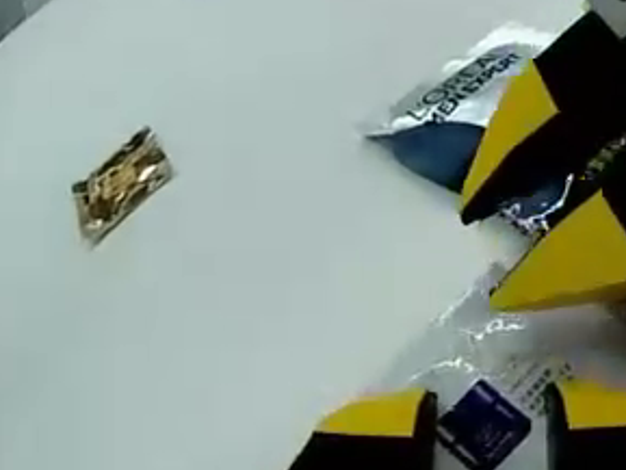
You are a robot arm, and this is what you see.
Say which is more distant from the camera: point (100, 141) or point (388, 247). My answer is point (100, 141).
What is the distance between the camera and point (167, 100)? 290 mm from the camera.
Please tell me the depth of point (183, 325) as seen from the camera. It's roughly 179 mm from the lens.
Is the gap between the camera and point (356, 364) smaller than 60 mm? no
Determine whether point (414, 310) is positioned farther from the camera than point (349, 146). no
